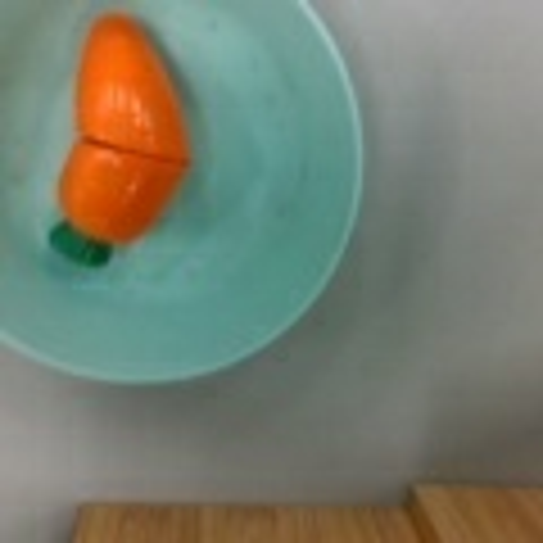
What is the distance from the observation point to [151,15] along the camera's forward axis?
0.739ft

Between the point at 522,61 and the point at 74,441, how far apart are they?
0.220m

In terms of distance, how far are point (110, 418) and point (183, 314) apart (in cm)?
6.0

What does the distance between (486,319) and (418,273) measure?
1.37 inches

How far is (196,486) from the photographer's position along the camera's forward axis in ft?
0.935

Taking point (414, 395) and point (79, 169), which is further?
point (414, 395)

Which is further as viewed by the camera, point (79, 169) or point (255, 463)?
point (255, 463)

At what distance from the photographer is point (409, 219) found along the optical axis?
10.26 inches

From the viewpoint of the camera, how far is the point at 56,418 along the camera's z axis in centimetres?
26.8

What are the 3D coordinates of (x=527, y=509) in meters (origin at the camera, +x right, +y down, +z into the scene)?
(0.096, 0.089, 0.286)

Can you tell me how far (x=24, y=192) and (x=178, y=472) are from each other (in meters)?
0.125

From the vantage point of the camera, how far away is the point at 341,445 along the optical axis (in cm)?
28.8

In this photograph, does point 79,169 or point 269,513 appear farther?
point 269,513

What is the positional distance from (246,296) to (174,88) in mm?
73

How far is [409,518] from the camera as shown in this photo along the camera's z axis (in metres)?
0.296

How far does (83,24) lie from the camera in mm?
225

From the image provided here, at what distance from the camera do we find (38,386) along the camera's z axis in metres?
0.264

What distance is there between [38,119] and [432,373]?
176 mm

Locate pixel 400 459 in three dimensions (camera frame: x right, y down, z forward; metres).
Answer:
(0.046, 0.071, 0.293)

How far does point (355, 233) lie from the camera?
0.854 ft

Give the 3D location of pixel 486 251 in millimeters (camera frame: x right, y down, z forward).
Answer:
(75, -16, 267)
